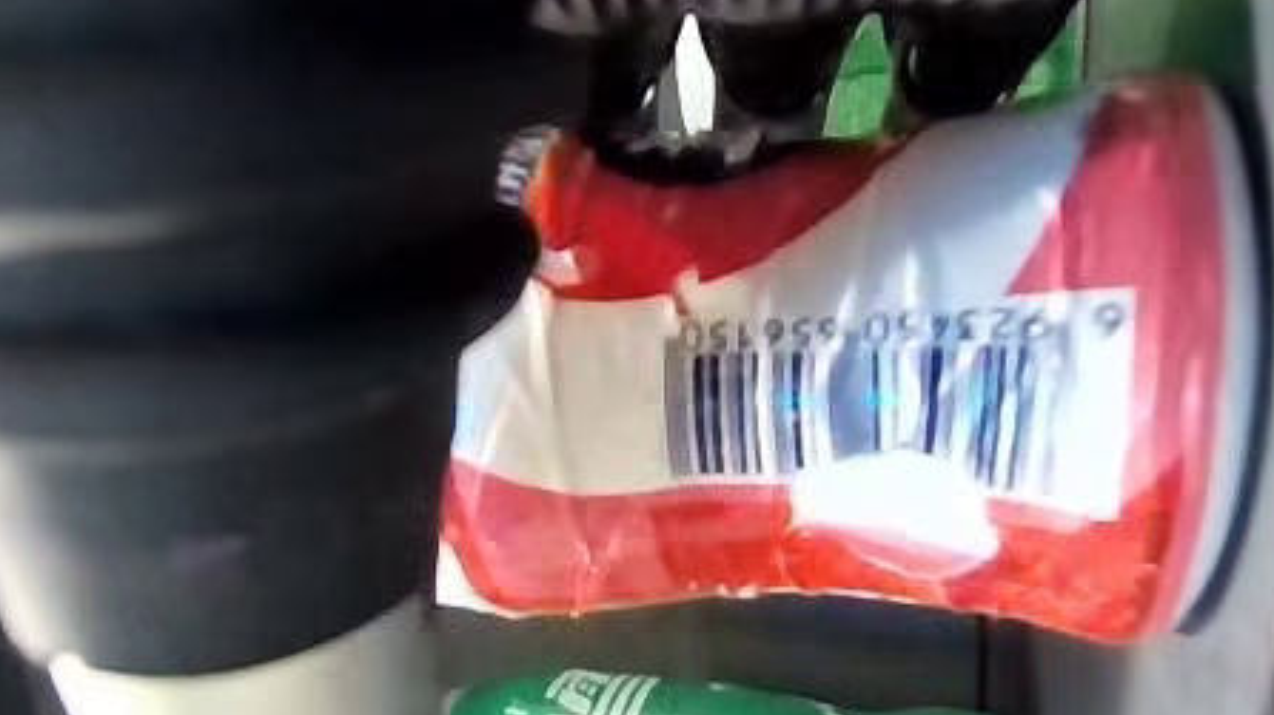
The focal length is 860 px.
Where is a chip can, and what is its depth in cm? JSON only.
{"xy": [865, 408], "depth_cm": 8.8}
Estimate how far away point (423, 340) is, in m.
0.06
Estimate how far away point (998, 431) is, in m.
0.08
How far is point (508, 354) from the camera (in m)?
0.10
